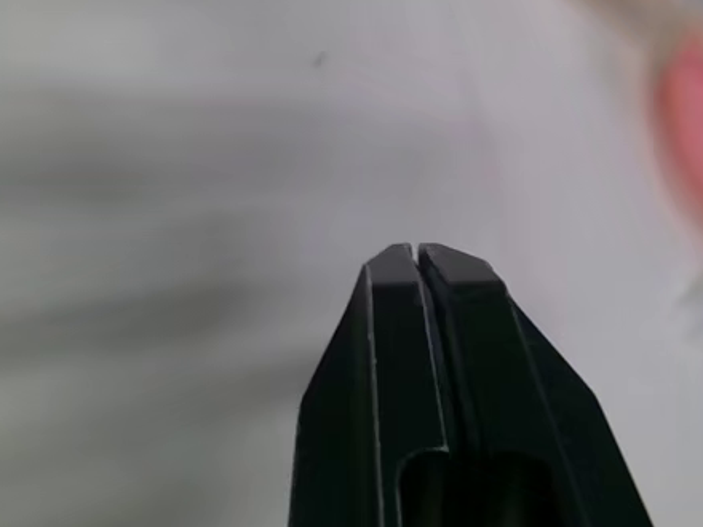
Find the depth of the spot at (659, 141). About 0.444 m
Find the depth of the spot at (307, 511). About 0.058 m
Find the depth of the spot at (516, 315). About 0.074 m
